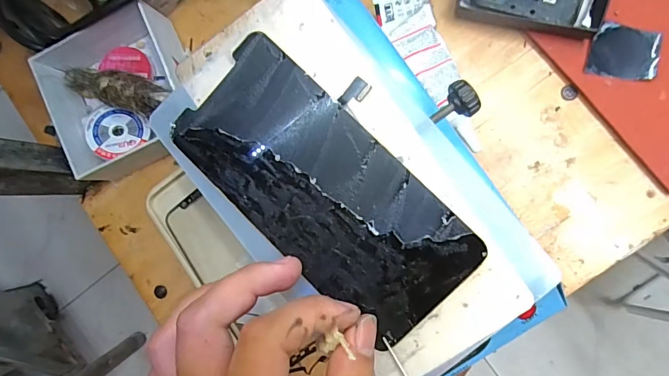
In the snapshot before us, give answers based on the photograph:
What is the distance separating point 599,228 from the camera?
30.9cm

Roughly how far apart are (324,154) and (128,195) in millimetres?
236

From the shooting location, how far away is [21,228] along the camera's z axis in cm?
109.7

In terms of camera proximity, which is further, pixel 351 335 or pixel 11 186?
pixel 11 186

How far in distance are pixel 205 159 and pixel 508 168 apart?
0.224 m

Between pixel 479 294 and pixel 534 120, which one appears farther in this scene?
pixel 534 120

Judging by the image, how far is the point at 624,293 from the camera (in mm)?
933

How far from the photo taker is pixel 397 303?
193 mm

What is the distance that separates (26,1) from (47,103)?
9.8cm

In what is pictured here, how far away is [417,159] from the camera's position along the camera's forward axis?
195 millimetres

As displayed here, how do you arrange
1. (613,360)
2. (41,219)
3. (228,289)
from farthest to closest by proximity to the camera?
(41,219) → (613,360) → (228,289)

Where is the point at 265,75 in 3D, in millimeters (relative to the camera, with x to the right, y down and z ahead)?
(-33, -54, 200)

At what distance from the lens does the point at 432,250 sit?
0.189 metres

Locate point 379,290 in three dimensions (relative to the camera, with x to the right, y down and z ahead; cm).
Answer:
(2.1, 4.8, 19.5)

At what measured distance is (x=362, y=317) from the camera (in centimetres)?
18.5

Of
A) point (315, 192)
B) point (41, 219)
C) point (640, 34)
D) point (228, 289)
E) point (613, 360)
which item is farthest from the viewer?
point (41, 219)

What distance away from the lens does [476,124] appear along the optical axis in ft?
1.048

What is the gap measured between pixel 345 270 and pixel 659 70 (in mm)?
268

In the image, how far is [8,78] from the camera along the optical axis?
1.223 feet

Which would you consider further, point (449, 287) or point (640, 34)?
point (640, 34)

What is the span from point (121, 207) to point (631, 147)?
0.402m

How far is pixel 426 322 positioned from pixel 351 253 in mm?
47

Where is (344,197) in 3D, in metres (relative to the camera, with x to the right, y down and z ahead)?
(0.005, 0.005, 0.196)
